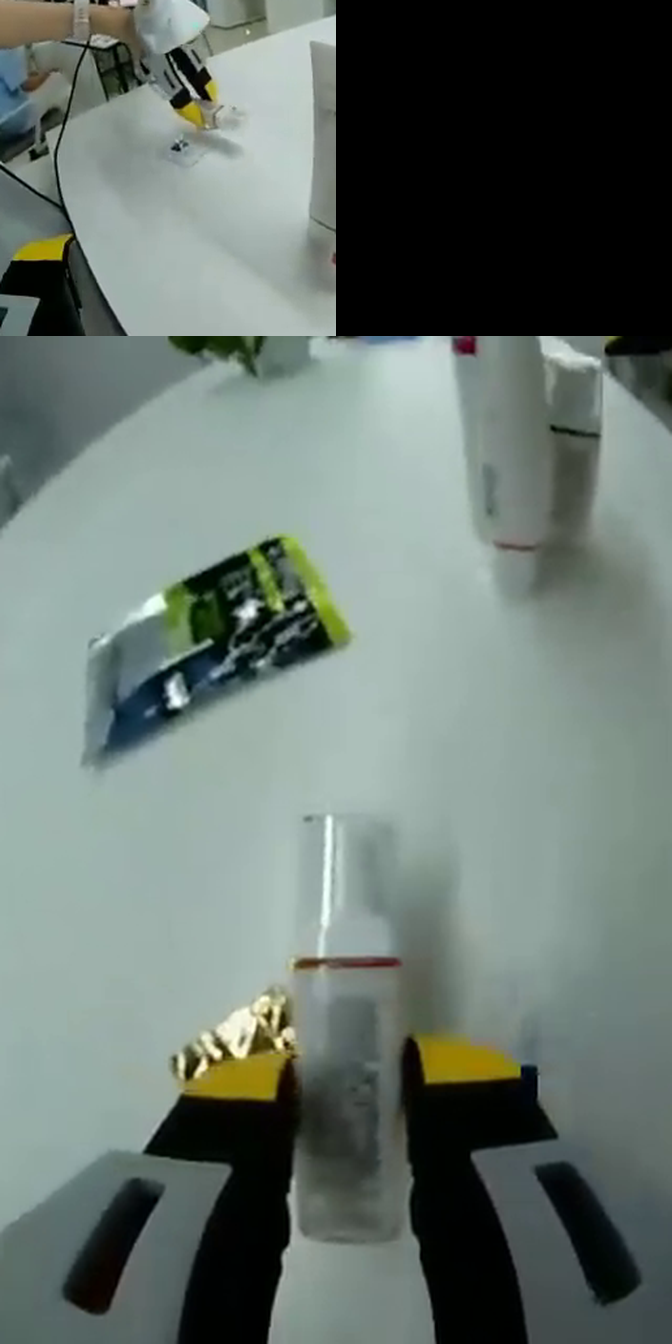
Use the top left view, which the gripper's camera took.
In this image, the depth of pixel column 242, row 197 is roughly 31.1cm.
The distance between the camera and pixel column 237, row 2 comes out to 315.5cm.
The direct distance between pixel column 237, row 2 and pixel column 65, row 162 works out to 365.1cm.
